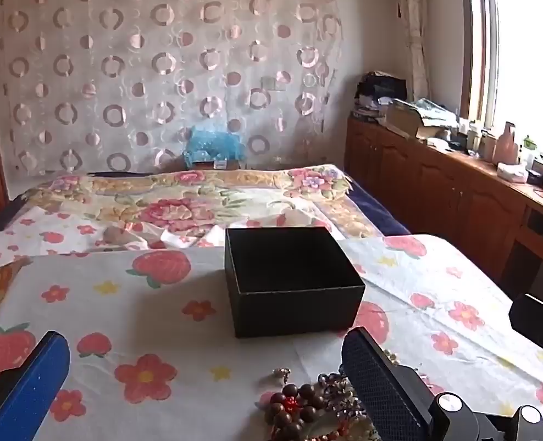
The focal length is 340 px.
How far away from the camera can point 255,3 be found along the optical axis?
1.849m

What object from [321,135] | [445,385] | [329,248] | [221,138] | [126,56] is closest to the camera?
[445,385]

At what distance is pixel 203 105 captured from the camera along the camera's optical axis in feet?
6.823

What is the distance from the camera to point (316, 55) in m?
2.082

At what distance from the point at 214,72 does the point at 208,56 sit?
0.110 meters

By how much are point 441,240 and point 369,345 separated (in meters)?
0.542

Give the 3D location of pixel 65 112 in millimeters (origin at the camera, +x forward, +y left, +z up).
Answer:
(1772, 1270, 712)

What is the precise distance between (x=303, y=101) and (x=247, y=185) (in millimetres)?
982

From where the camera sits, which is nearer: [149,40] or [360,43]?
[149,40]

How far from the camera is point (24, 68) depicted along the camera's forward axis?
1547 mm

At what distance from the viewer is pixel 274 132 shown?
2.246 m

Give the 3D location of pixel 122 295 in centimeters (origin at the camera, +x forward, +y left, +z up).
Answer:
(35.3, 16.8, -8.6)

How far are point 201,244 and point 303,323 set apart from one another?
27.23 inches

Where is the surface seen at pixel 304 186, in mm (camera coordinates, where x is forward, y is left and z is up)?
(1515, -149, 150)

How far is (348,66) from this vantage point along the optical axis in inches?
86.56

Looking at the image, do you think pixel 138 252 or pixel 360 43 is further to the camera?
pixel 360 43

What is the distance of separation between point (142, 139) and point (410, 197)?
167.4cm

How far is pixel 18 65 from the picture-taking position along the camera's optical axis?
1523mm

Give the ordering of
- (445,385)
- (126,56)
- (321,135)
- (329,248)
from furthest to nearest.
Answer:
(321,135) → (126,56) → (329,248) → (445,385)

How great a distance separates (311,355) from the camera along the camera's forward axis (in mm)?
306

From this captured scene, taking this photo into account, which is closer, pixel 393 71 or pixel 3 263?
pixel 3 263

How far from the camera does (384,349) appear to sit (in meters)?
0.320

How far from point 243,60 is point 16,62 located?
4.864 ft
